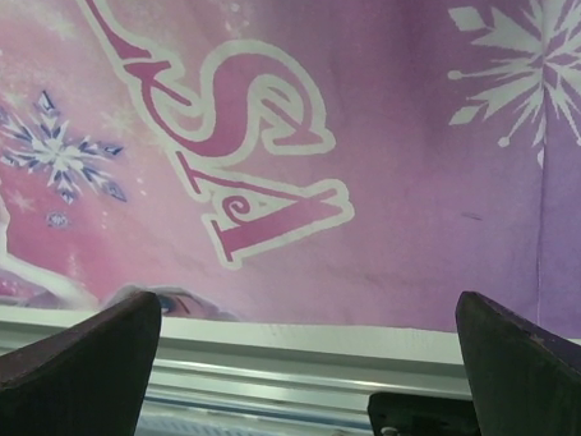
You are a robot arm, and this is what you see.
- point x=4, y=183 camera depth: 26.5 centimeters
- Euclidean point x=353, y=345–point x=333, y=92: 16.9 centimeters
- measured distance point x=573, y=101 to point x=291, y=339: 21.0 centimeters
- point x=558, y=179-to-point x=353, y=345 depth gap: 11.7 centimeters
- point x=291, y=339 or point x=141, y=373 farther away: Point x=291, y=339
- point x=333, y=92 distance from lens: 17.6 centimeters
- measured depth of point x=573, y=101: 15.5 centimeters
